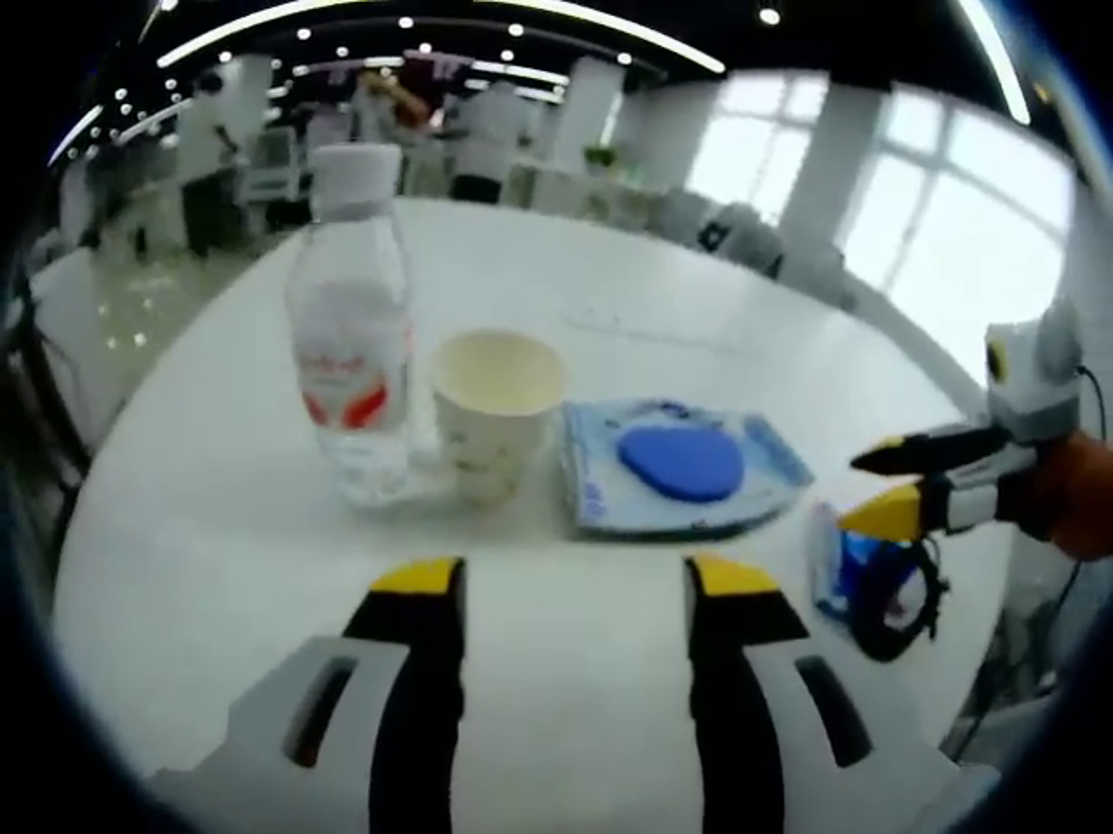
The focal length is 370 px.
(1) Quick check: the paper cup wider than 20 mm? Write 1 for yes and 0 for no.
Solution: 1
(2) distance from camera to the tall bottle? I need it in millimeters.
Solution: 110 mm
(3) How long is the paper cup from one end to the other? I need it in millimeters.
Solution: 95 mm
